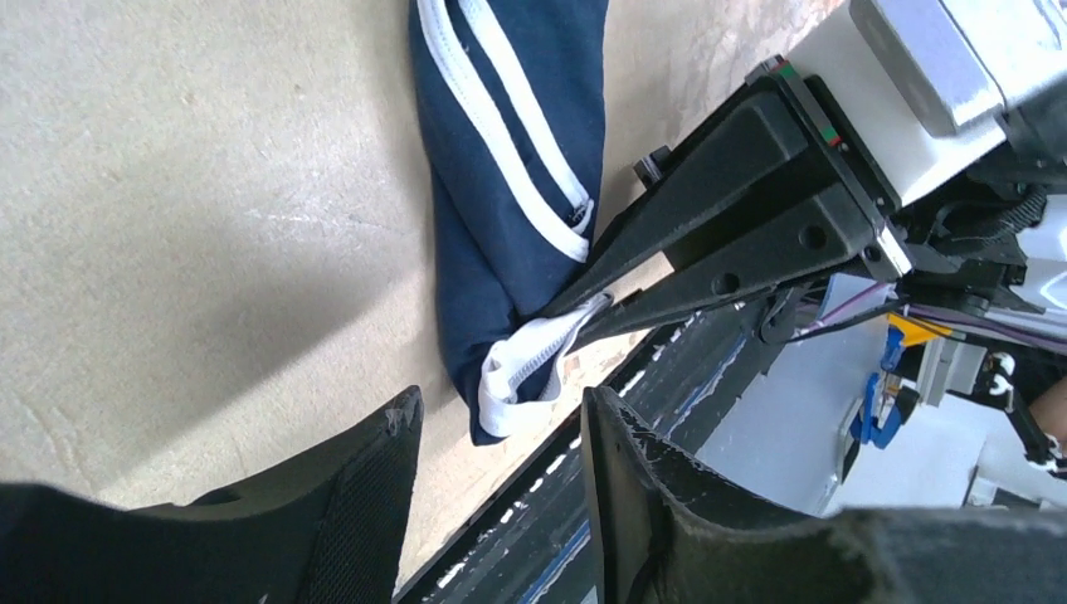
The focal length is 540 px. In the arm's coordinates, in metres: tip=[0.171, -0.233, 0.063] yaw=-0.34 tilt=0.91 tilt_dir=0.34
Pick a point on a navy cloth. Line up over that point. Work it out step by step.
Navy cloth: pixel (505, 271)
Spot straight below the gripper: (398, 341)
Error right in the image ~ 0.033 m
Error up in the image ~ 0.023 m
Image right, in the arm's axes = (cos(yaw), sin(yaw)) = (cos(-0.34), sin(-0.34)) = (0.943, -0.333)
Image up, in the arm's axes = (-sin(yaw), cos(yaw)) = (0.333, 0.943)
Move = error right * image right + error up * image up = 0.033 * (0.943, -0.333) + 0.023 * (0.333, 0.943) = (0.039, 0.011) m
New position = tip + move = (0.171, -0.233) + (0.039, 0.011) = (0.210, -0.222) m
Distance to move = sqrt(0.039**2 + 0.011**2) = 0.041 m
Lined up already (within 0.02 m)? 0.041 >= 0.02, so no
